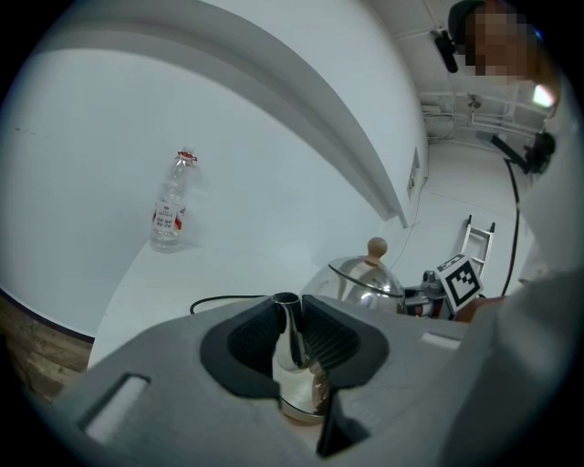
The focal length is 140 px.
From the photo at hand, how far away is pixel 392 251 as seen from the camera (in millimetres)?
1604

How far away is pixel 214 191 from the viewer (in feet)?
1.39

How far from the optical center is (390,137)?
0.65 m

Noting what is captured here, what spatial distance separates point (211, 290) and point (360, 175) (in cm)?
102.0

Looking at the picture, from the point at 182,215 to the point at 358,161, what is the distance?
0.93 metres

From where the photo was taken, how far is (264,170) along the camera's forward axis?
491 mm

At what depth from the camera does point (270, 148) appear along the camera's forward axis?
1.548 ft

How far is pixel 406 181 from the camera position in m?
1.02

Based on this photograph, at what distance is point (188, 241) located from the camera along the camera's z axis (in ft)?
1.39

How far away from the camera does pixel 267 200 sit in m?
0.54

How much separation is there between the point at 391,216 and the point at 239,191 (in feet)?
5.07

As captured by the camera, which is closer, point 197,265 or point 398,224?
point 197,265

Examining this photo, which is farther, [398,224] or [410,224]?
[410,224]

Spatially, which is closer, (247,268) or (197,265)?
(197,265)

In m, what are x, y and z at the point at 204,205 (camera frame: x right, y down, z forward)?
(-0.293, -0.092, 0.419)

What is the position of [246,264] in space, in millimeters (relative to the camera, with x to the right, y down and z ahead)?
(-168, 123, 500)

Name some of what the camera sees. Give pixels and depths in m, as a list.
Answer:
- steel spout (285, 314): 0.096 m

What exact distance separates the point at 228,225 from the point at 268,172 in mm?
255
